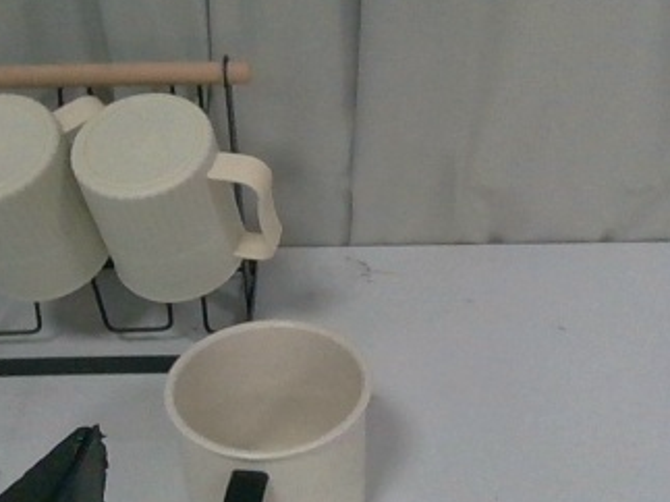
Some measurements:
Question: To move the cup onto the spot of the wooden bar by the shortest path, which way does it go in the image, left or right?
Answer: left

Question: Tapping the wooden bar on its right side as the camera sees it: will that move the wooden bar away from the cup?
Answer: yes

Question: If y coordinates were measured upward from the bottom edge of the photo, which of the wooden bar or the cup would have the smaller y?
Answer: the cup

